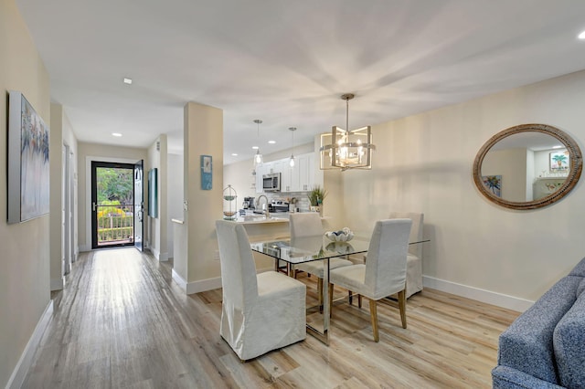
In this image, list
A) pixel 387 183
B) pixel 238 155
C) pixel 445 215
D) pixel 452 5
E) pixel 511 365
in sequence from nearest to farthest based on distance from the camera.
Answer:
pixel 511 365 < pixel 452 5 < pixel 445 215 < pixel 387 183 < pixel 238 155

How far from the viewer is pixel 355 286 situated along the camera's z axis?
2500 mm

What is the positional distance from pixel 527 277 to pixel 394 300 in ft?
4.61

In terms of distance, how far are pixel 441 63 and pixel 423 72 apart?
0.19 meters

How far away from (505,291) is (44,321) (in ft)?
15.6

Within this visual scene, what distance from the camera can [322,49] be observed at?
2201mm

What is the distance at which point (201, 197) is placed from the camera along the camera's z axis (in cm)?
359

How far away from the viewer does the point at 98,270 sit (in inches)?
177

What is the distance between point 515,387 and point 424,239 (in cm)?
308

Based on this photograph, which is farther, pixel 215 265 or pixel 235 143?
pixel 235 143

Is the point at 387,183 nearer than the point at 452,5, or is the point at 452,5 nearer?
the point at 452,5

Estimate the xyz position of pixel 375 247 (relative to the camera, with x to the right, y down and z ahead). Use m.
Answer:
(0.71, 0.45, 2.31)

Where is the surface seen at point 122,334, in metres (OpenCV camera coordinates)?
(-1.55, 1.28, 2.45)

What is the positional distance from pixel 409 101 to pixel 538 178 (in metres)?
1.60

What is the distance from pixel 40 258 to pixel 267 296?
215cm

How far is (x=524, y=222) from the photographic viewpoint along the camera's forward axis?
2.93m

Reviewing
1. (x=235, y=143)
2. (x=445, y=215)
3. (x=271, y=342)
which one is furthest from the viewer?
(x=235, y=143)

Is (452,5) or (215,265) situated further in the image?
(215,265)

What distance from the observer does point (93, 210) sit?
620cm

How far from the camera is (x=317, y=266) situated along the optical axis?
9.66ft

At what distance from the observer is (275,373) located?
6.33 ft

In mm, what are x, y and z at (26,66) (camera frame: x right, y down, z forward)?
(-1976, -952, 1994)

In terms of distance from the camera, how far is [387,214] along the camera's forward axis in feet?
13.9
